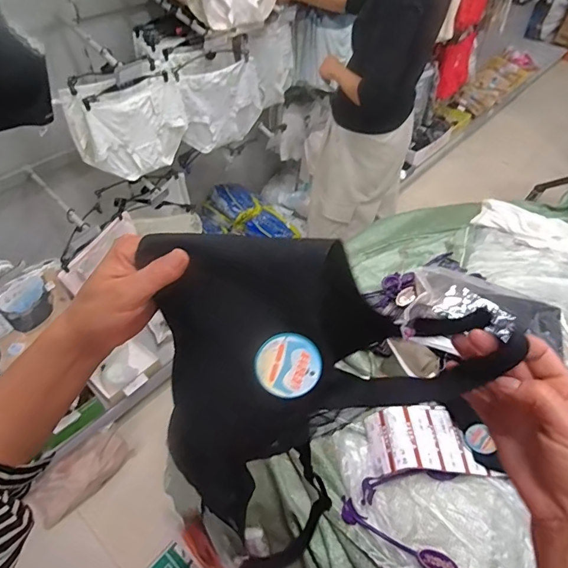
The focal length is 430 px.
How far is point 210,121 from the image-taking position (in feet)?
5.08

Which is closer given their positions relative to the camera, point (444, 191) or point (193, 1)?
point (193, 1)

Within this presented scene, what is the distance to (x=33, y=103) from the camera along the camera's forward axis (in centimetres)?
102.8

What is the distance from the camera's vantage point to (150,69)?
1.27m

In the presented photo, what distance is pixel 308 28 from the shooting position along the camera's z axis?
175.3 cm

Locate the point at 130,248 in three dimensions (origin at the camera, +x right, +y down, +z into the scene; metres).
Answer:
(-0.113, -0.026, 0.313)

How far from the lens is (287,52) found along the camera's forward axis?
1.74m

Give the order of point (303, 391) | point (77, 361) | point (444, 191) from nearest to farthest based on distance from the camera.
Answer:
point (303, 391), point (77, 361), point (444, 191)

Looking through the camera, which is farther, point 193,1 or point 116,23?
point 116,23

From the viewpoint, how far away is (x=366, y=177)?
4.778 ft

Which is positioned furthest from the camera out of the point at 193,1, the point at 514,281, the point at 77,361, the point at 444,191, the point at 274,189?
the point at 444,191

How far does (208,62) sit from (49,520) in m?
1.64

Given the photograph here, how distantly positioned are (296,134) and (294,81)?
9.98 inches

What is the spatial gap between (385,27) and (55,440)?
1656mm

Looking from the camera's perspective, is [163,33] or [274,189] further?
[274,189]

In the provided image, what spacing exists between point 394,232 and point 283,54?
0.99m

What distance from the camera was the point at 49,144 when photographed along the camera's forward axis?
1.41 meters

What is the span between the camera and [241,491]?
0.46m

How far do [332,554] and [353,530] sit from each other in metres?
0.04

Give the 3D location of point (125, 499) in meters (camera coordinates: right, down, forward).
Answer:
(-0.569, 0.773, 1.531)

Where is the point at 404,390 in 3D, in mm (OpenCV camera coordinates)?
(92, 82, 327)

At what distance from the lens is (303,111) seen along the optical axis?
212.0 centimetres

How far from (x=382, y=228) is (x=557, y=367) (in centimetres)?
96.7
